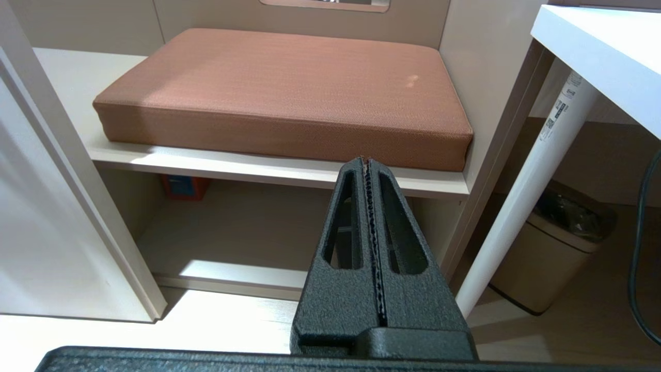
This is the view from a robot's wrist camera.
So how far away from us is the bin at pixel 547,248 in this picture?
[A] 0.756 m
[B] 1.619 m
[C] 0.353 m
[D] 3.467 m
A
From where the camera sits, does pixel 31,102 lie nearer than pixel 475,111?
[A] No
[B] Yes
B
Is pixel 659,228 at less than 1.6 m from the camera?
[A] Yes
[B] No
A
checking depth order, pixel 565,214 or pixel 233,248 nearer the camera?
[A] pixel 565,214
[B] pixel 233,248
A
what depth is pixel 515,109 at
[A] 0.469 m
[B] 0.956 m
A
